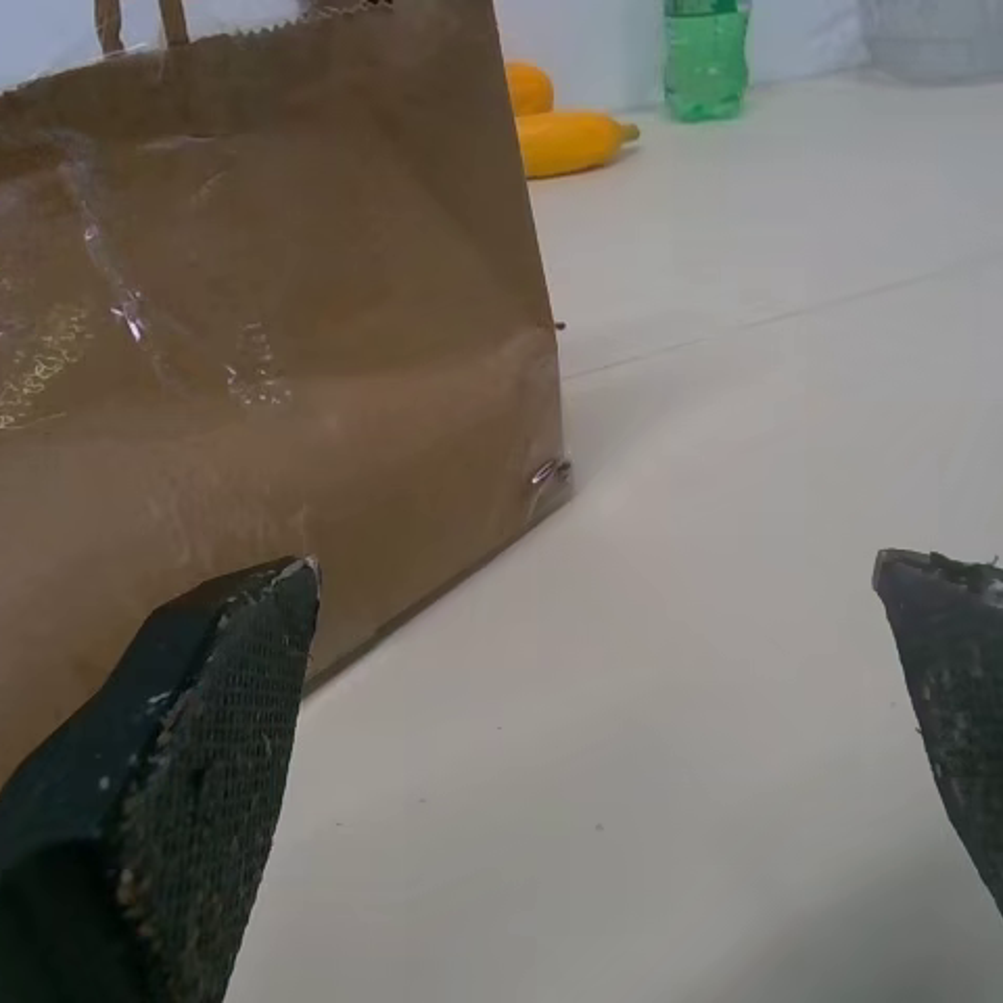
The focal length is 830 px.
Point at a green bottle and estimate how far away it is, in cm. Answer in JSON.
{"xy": [707, 74], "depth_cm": 60.1}
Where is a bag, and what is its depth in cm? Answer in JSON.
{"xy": [210, 308], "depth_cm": 16.5}
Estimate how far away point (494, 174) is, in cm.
19.1
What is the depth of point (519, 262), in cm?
20.5
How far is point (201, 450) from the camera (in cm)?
16.6
